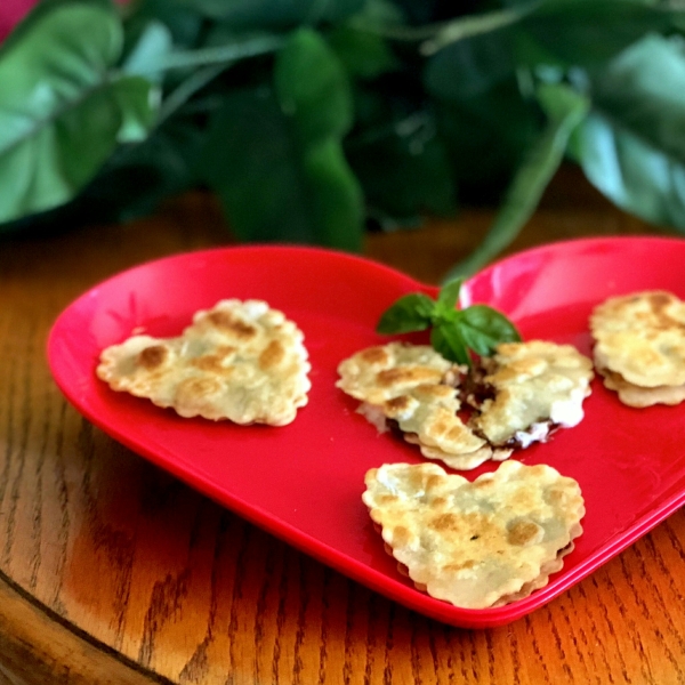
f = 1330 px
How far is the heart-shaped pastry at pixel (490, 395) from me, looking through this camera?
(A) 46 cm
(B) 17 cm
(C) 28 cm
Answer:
(A)
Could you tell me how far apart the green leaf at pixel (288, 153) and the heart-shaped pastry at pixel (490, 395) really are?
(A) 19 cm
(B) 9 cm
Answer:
(A)
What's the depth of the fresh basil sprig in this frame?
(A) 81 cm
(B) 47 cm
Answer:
(B)
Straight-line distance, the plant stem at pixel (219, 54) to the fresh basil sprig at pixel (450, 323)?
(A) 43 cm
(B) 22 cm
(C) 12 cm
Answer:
(B)
